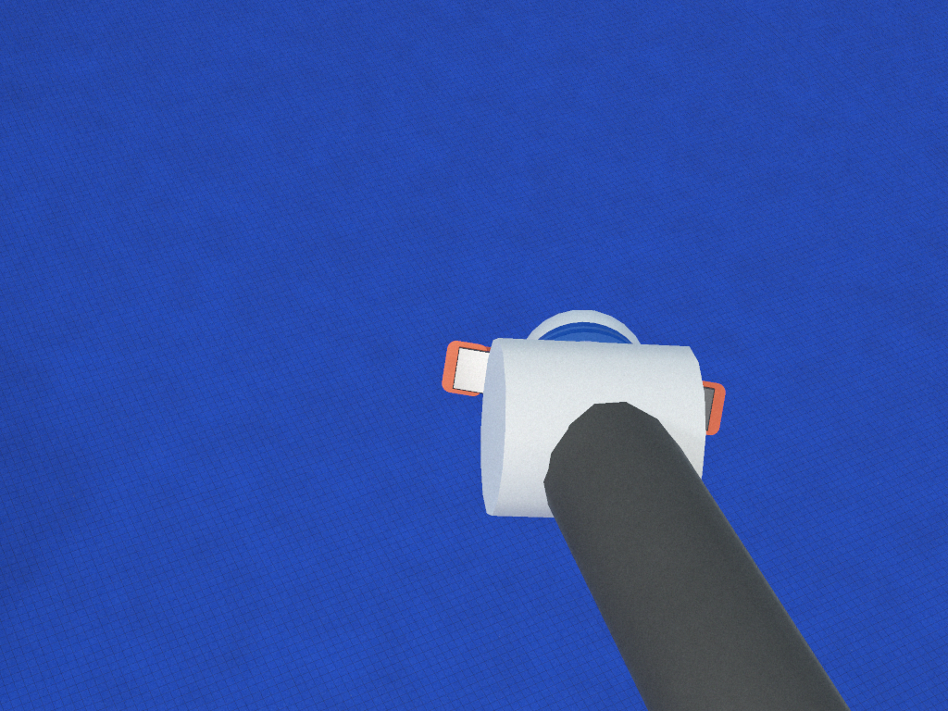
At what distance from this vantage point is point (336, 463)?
6.510 feet

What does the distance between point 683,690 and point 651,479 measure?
0.246 ft

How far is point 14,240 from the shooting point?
7.151 feet

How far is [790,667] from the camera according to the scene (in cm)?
36.3

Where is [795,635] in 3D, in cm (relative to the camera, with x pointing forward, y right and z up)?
(37.9, 7.9, -6.9)

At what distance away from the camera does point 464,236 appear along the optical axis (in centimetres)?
229.5

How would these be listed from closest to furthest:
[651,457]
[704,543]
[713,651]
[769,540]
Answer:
[713,651] < [704,543] < [651,457] < [769,540]

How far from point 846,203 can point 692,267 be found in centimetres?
32.0

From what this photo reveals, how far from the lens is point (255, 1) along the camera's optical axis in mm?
2620

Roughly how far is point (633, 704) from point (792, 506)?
386mm

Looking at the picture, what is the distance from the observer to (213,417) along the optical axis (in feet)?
6.596

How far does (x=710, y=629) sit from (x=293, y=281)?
1.850 m

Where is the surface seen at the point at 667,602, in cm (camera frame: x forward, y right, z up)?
(38.9, 4.9, -6.2)

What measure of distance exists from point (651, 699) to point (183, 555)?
154.1cm

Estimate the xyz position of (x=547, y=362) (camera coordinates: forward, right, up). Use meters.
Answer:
(0.468, 0.022, -0.002)

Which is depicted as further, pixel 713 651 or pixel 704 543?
pixel 704 543

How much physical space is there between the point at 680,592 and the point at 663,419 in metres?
0.085

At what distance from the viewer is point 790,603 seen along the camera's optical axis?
6.310 ft

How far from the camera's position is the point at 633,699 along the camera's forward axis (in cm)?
180.5

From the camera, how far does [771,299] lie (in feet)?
7.493

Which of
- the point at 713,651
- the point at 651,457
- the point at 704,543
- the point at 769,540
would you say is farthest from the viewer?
the point at 769,540

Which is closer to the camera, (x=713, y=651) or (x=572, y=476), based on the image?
(x=713, y=651)
